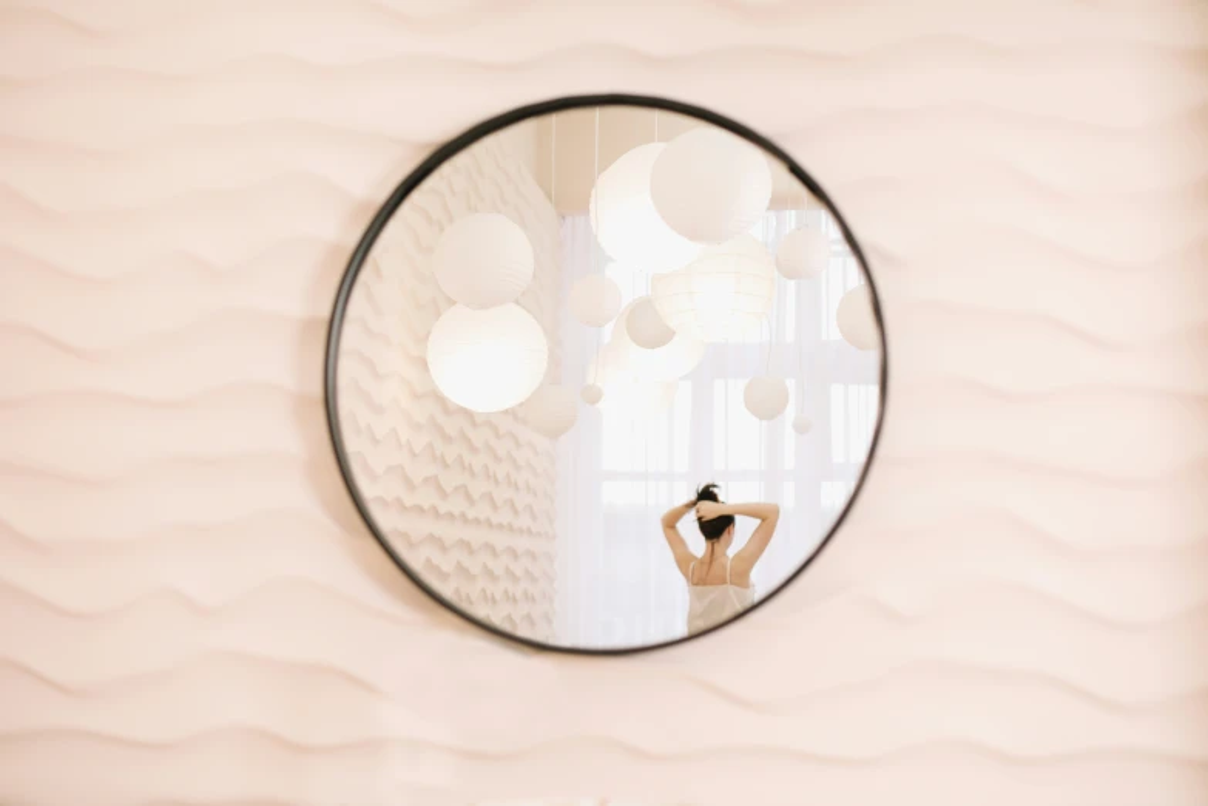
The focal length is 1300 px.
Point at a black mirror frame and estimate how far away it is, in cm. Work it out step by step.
Location: (417, 181)
Edges: (338, 459), (833, 204)
Apparent size = √((833 − 338)² + (459 − 204)²) = 557 px
Physical size ≈ 79.7 cm
Depth = focal length × physical size ÷ apparent size = 1300 × 79.7 ÷ 557 = 186.0 cm
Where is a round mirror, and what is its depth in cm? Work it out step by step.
Location: (604, 374)
Edges: (386, 550), (821, 193)
Apparent size = √((821 − 386)² + (550 − 193)²) = 563 px
Physical size ≈ 78.3 cm
Depth = focal length × physical size ÷ apparent size = 1300 × 78.3 ÷ 563 = 180.8 cm
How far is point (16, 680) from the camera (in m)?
1.867
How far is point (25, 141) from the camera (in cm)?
194.0
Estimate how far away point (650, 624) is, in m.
1.782
